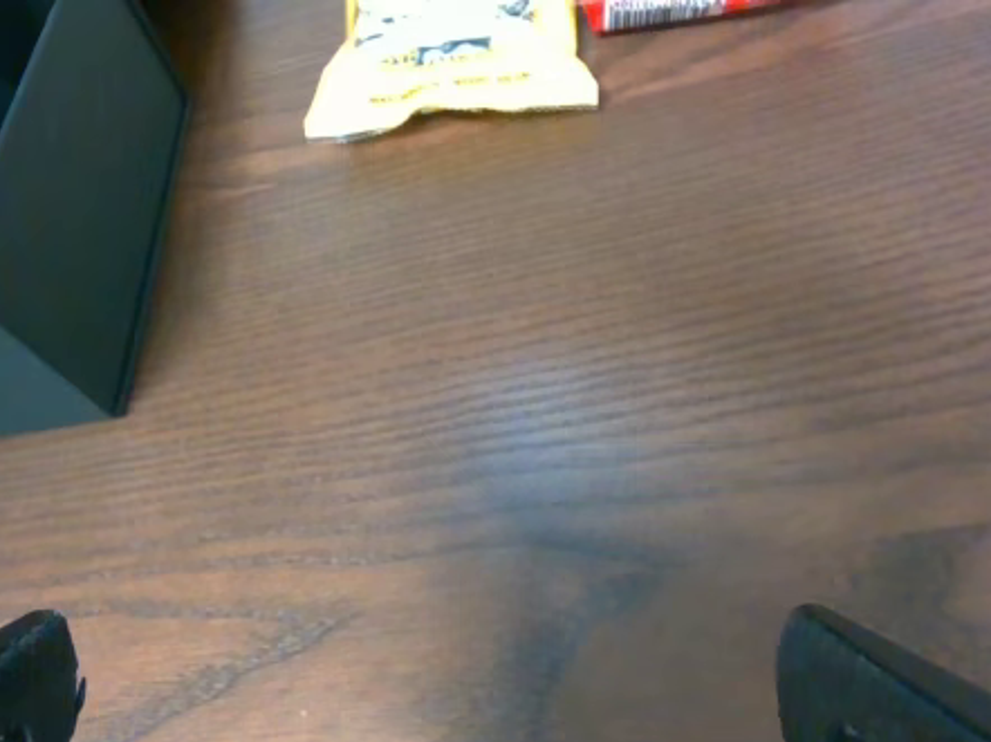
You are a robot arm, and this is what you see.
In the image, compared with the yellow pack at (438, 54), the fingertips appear lower.
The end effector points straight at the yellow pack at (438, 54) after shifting 0.007m right and 0.076m up.
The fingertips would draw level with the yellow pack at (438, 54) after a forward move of 0.234m.
